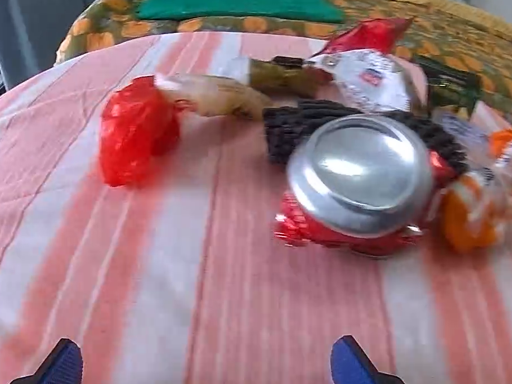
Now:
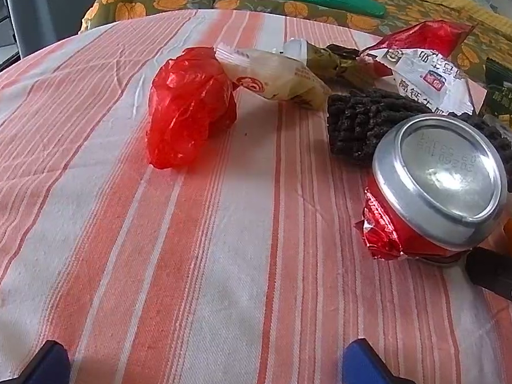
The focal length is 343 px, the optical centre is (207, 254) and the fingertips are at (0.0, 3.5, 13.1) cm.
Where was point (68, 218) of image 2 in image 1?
[39, 233]
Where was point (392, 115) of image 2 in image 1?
[311, 118]
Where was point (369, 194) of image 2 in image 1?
[285, 193]
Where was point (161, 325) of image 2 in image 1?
[110, 312]
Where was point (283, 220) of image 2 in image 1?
[218, 221]
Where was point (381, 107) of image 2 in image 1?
[306, 113]
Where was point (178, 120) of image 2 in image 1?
[122, 144]
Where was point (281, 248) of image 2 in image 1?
[214, 245]
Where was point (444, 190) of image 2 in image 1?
[350, 183]
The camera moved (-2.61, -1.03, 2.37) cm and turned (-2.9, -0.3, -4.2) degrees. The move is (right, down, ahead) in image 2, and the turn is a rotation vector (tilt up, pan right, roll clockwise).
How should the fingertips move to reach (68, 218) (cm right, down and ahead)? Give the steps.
In image 1: (39, 233)
Lens distortion: too large to triangulate
Depth: about 15.0 cm
Right of the camera: about -6.5 cm
Down from the camera: about -1.7 cm
From the fingertips = (right, down, depth) - fingertips = (-6.5, -1.7, 15.0) - (0.0, 3.5, 13.1) = (-6.5, -5.2, 1.9) cm
Would the fingertips close on that exact spot? no
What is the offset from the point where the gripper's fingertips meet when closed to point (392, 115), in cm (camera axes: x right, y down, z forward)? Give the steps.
In image 1: (311, 118)
Lens distortion: too large to triangulate
Depth: about 13.4 cm
Right of the camera: about 8.7 cm
Down from the camera: about -6.5 cm
From the fingertips = (right, down, depth) - fingertips = (8.7, -6.5, 13.4) - (0.0, 3.5, 13.1) = (8.7, -10.0, 0.3) cm
Would the fingertips close on that exact spot? no
